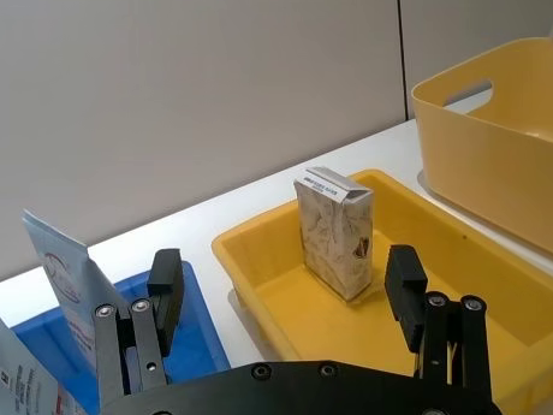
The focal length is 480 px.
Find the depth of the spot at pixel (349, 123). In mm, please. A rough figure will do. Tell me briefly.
It's about 693 millimeters away.
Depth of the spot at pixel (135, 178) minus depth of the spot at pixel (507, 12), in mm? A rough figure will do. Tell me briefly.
-191 millimeters.
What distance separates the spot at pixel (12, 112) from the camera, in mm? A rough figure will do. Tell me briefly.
Depth: 468 millimeters.
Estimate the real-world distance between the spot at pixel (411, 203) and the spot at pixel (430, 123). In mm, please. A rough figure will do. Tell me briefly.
Roughly 95 millimeters.
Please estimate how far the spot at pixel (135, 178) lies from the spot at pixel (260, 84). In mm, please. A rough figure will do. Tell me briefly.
My estimate is 193 millimeters.
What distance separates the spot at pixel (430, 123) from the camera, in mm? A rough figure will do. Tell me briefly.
Close to 472 millimeters.
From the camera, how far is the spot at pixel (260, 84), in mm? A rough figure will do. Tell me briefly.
Around 595 millimeters.
